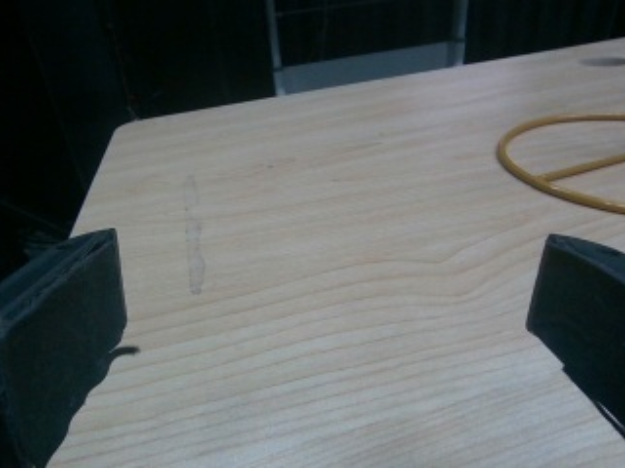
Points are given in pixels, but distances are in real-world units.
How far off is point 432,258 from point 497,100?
0.27 metres

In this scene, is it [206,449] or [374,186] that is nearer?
[206,449]

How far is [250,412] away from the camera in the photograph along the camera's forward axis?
0.15m

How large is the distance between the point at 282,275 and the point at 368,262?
0.146ft

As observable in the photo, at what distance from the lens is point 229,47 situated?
154.4 centimetres

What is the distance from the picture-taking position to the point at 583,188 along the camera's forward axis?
0.863 feet

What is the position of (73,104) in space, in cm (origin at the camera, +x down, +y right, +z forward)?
(-36.8, -67.7, 115.5)

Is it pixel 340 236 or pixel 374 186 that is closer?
pixel 340 236

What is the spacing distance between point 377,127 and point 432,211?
0.16 meters

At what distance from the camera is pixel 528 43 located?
2337 millimetres

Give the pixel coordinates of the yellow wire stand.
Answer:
(598, 160)

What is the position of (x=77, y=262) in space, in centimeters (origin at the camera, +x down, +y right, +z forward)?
(0.5, -4.1, 7.2)

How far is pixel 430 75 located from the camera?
1.717 feet

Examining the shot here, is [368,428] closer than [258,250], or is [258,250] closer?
[368,428]

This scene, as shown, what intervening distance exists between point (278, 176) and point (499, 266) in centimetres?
17.1

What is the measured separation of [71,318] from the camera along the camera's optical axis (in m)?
0.07

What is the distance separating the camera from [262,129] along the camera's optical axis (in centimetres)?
41.3

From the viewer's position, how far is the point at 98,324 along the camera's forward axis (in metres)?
0.08
